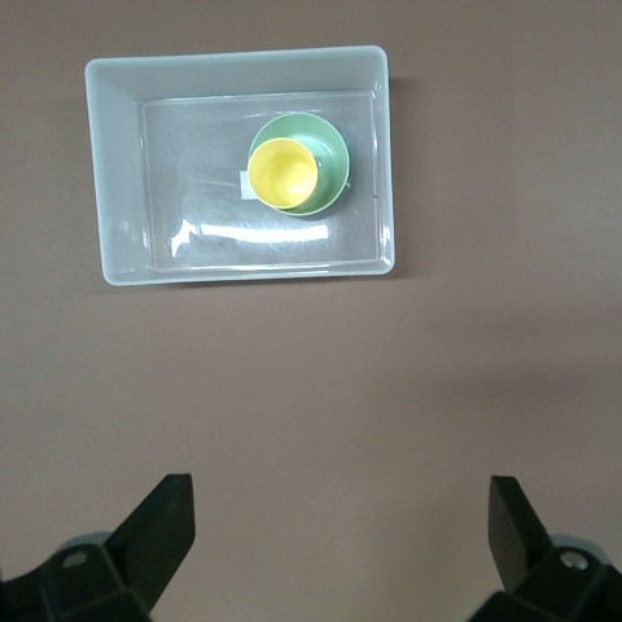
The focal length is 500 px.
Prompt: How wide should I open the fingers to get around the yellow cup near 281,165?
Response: 0.075 m

